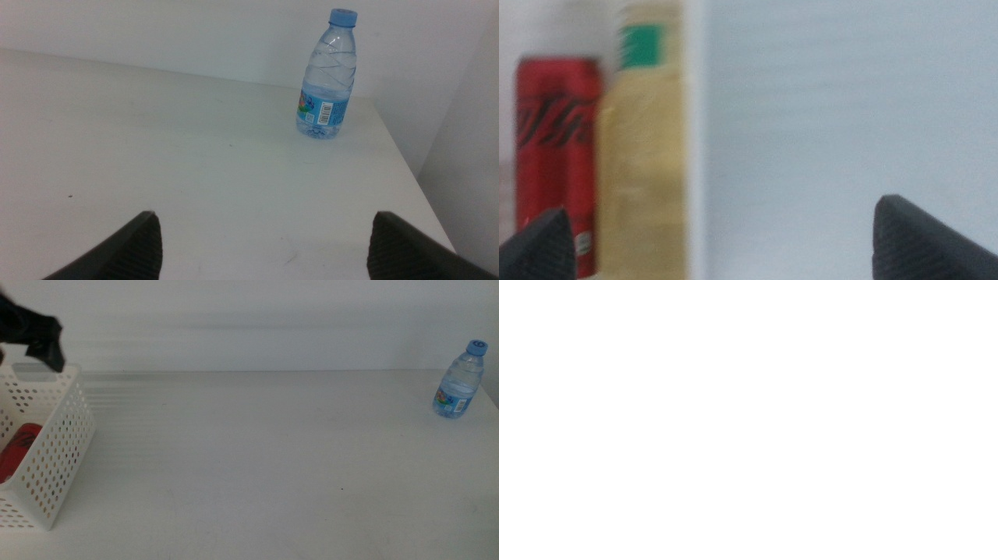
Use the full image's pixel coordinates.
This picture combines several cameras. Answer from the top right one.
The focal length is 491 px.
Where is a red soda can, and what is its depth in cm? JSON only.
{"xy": [560, 173], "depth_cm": 30.3}
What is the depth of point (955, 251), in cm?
9.0
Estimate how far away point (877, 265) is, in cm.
12.0
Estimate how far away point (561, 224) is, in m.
0.109
